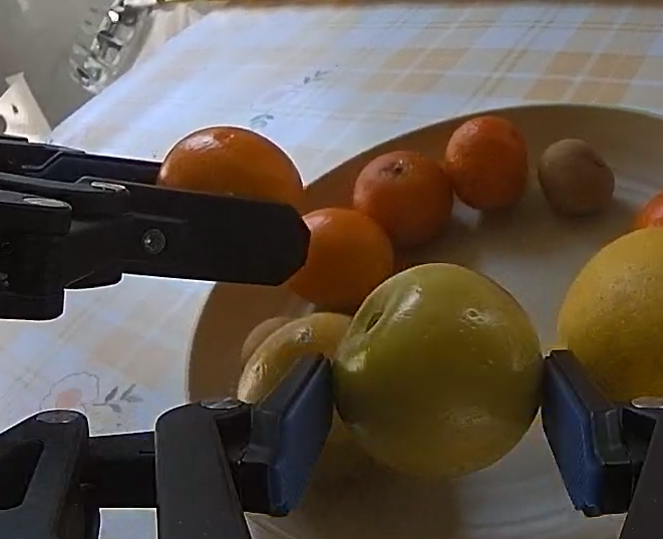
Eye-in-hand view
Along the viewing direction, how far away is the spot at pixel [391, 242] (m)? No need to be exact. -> 0.27
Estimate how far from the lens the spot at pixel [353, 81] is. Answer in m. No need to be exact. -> 0.43
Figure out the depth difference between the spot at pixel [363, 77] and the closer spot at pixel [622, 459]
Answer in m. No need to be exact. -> 0.33
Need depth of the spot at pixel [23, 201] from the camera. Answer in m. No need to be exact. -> 0.12
